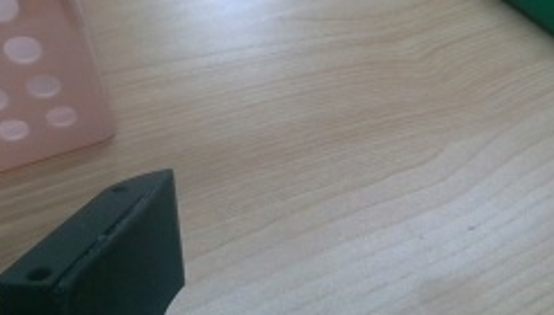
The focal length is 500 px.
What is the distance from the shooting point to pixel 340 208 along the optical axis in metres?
0.181

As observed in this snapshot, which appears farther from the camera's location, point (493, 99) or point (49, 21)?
point (493, 99)

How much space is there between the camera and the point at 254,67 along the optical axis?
0.222 meters

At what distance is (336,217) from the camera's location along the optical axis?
178 mm

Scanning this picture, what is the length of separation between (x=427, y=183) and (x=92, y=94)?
12.4 cm

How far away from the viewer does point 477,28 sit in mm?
236

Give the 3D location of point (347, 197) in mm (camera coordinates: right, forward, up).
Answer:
(27, 183, -15)

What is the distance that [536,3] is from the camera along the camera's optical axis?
22.9cm

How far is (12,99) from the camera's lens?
166 millimetres

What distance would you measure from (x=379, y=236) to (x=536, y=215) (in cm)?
6.2

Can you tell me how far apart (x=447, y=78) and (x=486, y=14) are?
2.13 inches

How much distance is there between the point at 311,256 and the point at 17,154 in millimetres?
108

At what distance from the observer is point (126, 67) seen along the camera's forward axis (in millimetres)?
222

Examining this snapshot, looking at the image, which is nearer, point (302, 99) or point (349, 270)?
point (349, 270)

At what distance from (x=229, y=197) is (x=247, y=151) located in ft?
0.069

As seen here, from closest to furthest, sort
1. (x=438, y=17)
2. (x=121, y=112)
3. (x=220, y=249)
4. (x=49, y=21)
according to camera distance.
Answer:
(x=49, y=21) → (x=220, y=249) → (x=121, y=112) → (x=438, y=17)

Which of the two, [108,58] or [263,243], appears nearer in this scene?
[263,243]

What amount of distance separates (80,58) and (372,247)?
0.113 metres

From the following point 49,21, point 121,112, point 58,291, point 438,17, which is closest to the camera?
point 58,291

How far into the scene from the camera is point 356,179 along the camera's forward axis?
0.188m

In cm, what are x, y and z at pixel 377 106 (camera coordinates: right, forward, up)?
(4.3, 20.9, 2.2)

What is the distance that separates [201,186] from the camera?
187 mm

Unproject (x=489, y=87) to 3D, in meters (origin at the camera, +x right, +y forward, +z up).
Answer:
(0.096, 0.214, 0.032)
